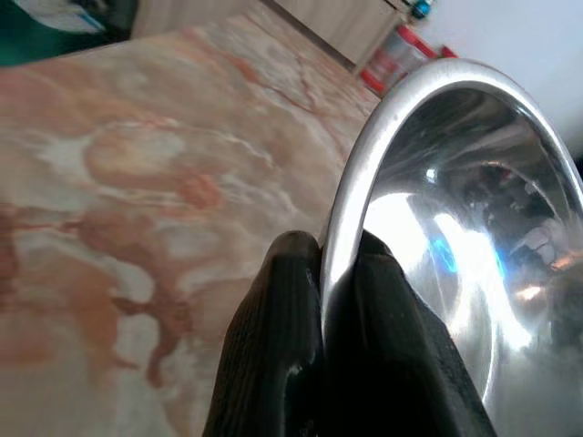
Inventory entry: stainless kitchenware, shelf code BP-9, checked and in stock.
How far does the camera sit from pixel column 109, row 299? Round it. ~21 cm
what depth is pixel column 88, row 106 at
Round it. ~29 cm
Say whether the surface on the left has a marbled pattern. Yes, the surface on the left has a marbled pattern.
Can you estimate how far pixel column 88, row 106 is from the bowl seen at column 437, row 209? Round it. ~28 cm
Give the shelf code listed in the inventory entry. BP-9
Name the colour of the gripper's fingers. The gripper's fingers are black.
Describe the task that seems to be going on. The gripper seems to be holding a shiny metal container by its rim, perhaps to pick it up or move it.
Can you tell how far the bowl seen at column 437, row 209 is from the camera? Round it. ~16 cm
